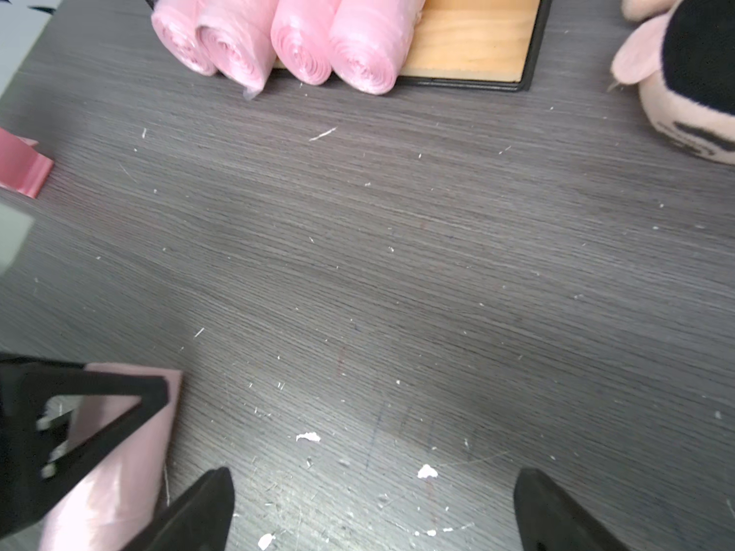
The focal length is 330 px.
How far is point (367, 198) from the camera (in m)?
0.24
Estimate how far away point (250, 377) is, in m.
0.23
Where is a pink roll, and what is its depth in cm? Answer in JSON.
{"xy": [307, 19], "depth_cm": 22.0}
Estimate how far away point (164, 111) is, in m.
0.32
